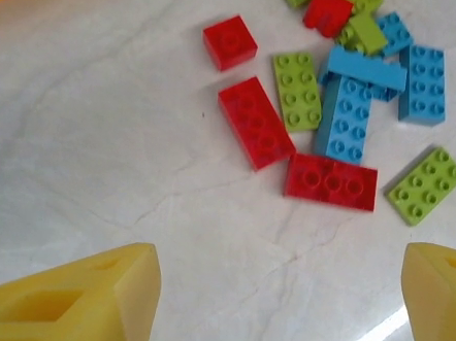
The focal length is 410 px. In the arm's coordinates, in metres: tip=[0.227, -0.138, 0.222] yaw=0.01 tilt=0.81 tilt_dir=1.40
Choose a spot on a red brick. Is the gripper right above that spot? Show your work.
Red brick: pixel (330, 180)
Going straight down, the gripper lands at: (226, 256)
Gap right in the image ≈ 0.072 m
Gap up in the image ≈ 0.051 m
Image right, in the arm's axes = (cos(yaw), sin(yaw)) = (cos(0.01), sin(0.01)) = (1.000, 0.010)
Image up, in the arm's axes = (-sin(yaw), cos(yaw)) = (-0.010, 1.000)
Move = gap right × image right + gap up × image up = 0.072 × (1.000, 0.010) + 0.051 × (-0.010, 1.000) = (0.071, 0.052) m
Target = tip + move = (0.227, -0.138) + (0.071, 0.052) = (0.298, -0.086) m
Length of the move = √(0.071² + 0.052²) = 0.088 m
Lined up (within 0.02 m)? 0.088 ≥ 0.02, so no
